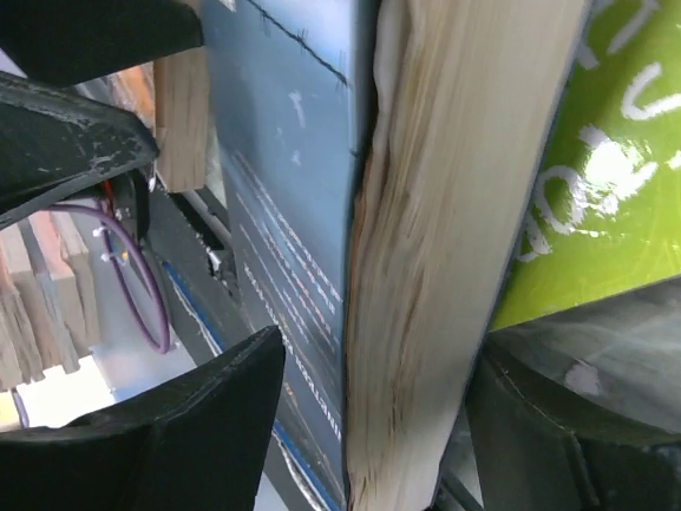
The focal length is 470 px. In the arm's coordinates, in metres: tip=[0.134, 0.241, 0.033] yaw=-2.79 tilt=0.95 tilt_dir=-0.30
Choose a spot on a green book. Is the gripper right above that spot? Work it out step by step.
Green book: at (643, 194)
Going straight down, the gripper lands at: (370, 338)
Gap right in the picture ≈ 0.074 m
Gap up in the picture ≈ 0.056 m
Picture right, in the arm's axes = (cos(yaw), sin(yaw)) = (cos(-2.79), sin(-2.79)) = (-0.939, -0.344)
Picture up, in the arm's axes = (-sin(yaw), cos(yaw)) = (0.344, -0.939)
Move = gap right · picture right + gap up · picture up = 0.074 · (-0.939, -0.344) + 0.056 · (0.344, -0.939) = (-0.050, -0.078) m
New position = tip + move = (0.134, 0.241) + (-0.050, -0.078) = (0.084, 0.163) m
Distance to move = √((-0.050)² + (-0.078)²) = 0.093 m
Lined up (within 0.02 m)? 0.093 ≥ 0.02, so no
